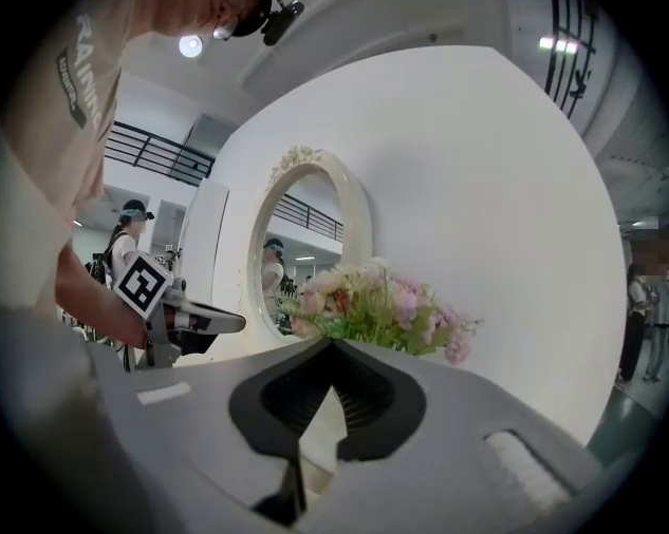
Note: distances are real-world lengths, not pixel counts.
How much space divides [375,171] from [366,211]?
0.373 ft

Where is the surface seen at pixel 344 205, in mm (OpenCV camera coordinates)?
(21, -135, 334)

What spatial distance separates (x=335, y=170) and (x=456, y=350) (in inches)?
16.90

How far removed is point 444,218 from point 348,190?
207 millimetres

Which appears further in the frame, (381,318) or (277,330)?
(277,330)

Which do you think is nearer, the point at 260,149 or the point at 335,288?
the point at 335,288

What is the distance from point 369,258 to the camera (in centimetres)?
31.3

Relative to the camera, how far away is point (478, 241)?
21.8 cm

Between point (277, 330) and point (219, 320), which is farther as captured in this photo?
point (277, 330)

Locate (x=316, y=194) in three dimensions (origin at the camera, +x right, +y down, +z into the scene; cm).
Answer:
(-5.5, -22.3, 46.5)

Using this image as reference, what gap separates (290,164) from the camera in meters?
0.490

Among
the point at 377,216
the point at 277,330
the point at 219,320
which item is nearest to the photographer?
the point at 219,320

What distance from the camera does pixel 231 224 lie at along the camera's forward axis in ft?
3.035

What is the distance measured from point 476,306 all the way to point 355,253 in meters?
0.237

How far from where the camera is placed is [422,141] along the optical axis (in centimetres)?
28.1

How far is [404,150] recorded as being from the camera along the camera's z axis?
303mm

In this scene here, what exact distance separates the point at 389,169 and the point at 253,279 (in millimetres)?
591

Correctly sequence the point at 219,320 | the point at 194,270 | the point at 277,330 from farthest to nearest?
the point at 194,270
the point at 277,330
the point at 219,320

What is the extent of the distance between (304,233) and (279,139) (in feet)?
2.165

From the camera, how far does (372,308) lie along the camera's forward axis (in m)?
0.169

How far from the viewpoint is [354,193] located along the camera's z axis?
12.98 inches

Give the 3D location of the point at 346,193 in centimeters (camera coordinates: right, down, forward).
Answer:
(2.6, -16.4, 33.6)

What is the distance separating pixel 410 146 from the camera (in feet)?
0.970
